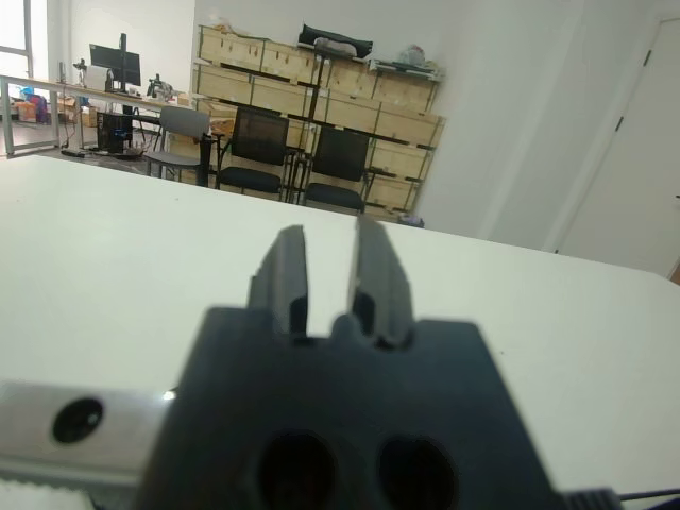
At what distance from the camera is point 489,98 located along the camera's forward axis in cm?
236.6

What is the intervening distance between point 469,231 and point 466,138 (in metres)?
0.75

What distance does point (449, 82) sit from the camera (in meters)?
2.51

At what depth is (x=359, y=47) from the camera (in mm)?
2491

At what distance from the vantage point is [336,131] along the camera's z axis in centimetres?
240.0

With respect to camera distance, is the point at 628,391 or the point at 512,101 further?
the point at 512,101

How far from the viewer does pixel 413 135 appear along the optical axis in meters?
2.57

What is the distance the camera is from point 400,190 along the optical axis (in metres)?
2.72

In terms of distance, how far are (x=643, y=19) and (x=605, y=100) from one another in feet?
1.92

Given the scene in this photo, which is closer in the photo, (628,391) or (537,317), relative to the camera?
(628,391)

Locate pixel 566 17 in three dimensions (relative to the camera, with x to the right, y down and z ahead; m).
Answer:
(1.728, -1.684, 2.131)

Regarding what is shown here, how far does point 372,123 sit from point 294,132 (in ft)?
2.11

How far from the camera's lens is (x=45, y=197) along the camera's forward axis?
408 mm

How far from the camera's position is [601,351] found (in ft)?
1.12

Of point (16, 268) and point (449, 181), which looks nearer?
point (16, 268)

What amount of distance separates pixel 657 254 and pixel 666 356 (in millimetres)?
2085

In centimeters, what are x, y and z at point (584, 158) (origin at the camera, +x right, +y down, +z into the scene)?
(200.6, -74.4, 235.9)

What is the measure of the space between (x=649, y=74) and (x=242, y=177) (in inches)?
114.39

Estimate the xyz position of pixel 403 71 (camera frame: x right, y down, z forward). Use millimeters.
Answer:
(658, -1486, 2516)

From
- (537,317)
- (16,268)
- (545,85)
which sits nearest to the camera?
(16,268)

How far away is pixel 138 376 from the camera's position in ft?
0.63

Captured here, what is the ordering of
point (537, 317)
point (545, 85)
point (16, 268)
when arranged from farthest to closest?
point (545, 85), point (537, 317), point (16, 268)

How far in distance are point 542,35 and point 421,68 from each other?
33.17 inches
